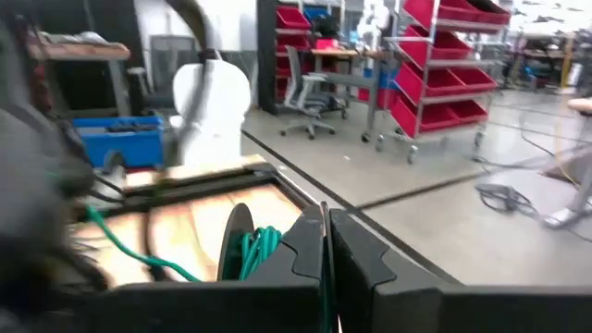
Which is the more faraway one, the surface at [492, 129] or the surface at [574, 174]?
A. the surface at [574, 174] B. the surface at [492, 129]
B. the surface at [492, 129]
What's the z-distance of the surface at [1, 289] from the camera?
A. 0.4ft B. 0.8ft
A. 0.4ft
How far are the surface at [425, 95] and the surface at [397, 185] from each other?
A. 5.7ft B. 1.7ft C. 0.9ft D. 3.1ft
D. 3.1ft
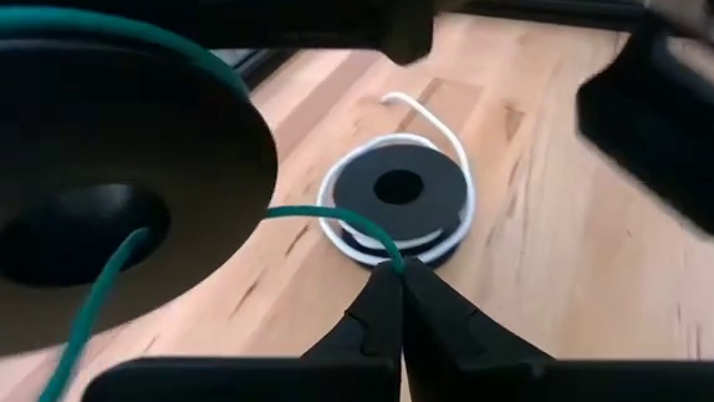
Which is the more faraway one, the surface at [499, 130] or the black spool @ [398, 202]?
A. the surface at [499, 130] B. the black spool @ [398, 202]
A. the surface at [499, 130]
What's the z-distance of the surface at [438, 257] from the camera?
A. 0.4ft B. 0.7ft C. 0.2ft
B. 0.7ft
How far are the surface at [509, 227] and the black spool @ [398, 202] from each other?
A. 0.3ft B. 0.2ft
B. 0.2ft
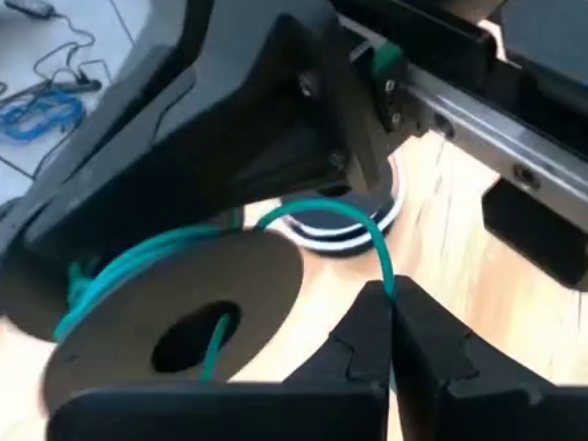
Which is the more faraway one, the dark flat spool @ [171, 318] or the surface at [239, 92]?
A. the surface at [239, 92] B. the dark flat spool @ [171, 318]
B. the dark flat spool @ [171, 318]
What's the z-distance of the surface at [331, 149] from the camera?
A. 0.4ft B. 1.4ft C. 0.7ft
A. 0.4ft
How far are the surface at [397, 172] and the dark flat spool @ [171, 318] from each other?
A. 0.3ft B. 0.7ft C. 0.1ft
B. 0.7ft
